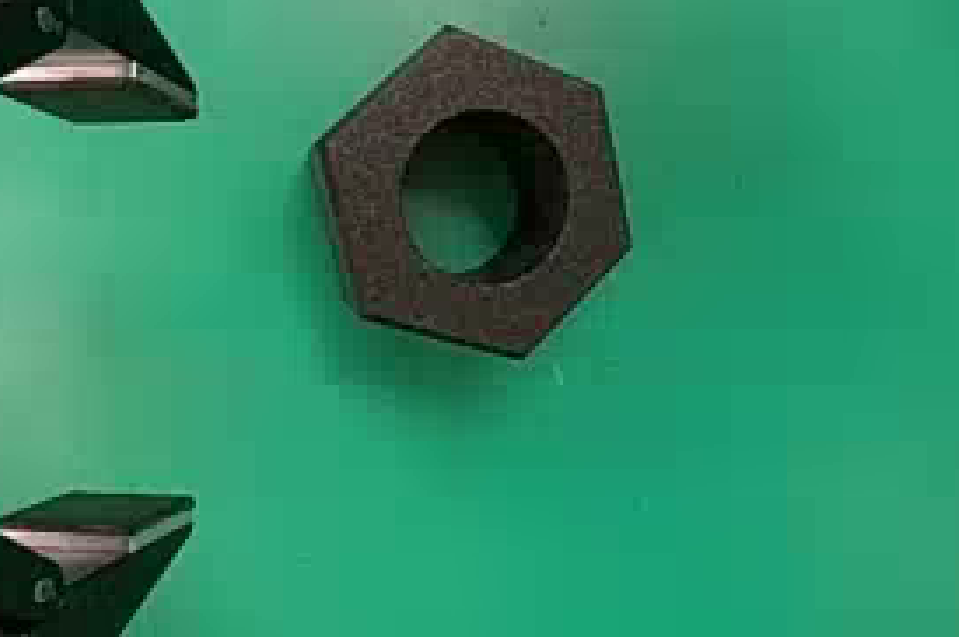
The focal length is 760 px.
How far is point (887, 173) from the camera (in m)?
0.329
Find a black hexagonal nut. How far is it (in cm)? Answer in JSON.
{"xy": [474, 85], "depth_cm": 22.0}
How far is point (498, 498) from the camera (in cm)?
28.7
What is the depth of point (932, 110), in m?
0.334
